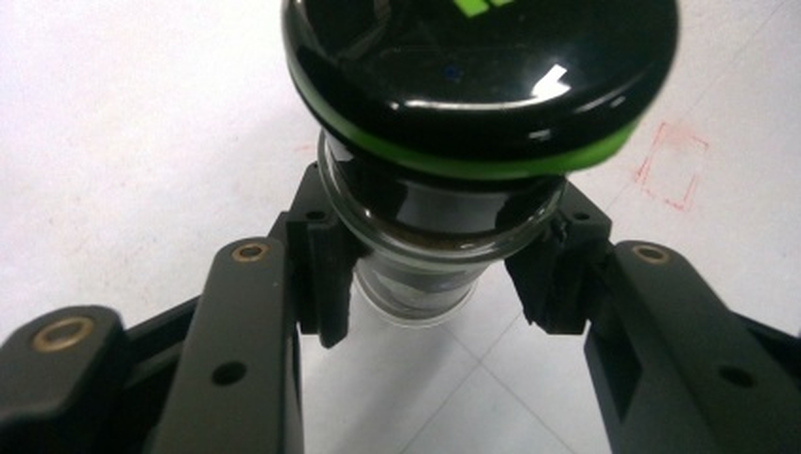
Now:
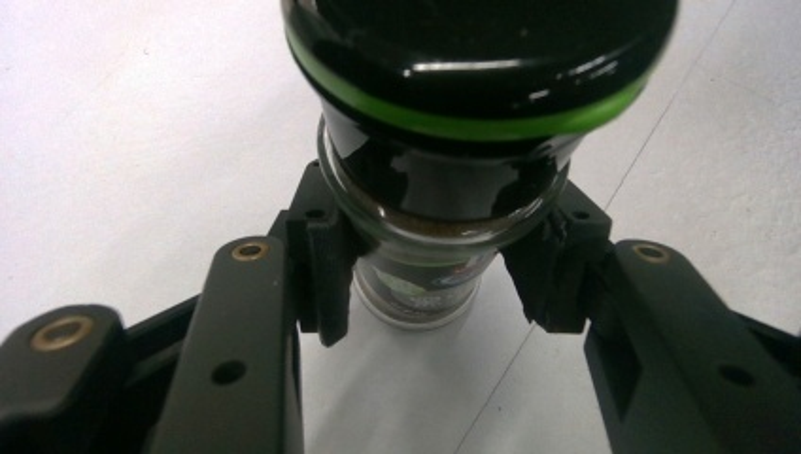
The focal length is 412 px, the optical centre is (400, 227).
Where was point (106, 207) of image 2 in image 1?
out of view
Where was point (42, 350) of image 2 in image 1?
on the gripper
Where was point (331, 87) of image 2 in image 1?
on the gripper
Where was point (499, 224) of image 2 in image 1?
on the gripper
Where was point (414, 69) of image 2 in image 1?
moved
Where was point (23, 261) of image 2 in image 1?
out of view
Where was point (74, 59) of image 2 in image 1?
out of view
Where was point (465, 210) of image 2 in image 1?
on the gripper
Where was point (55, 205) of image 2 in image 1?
out of view
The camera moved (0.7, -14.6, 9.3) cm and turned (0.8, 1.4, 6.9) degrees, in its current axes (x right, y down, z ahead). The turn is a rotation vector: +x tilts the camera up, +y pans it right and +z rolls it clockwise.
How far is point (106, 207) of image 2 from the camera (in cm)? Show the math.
In image 1: out of view, so can't triangulate
Depth: about 14.7 cm
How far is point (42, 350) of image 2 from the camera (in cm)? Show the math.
In image 1: it moves with the camera, so can't triangulate
Depth: about 4.2 cm
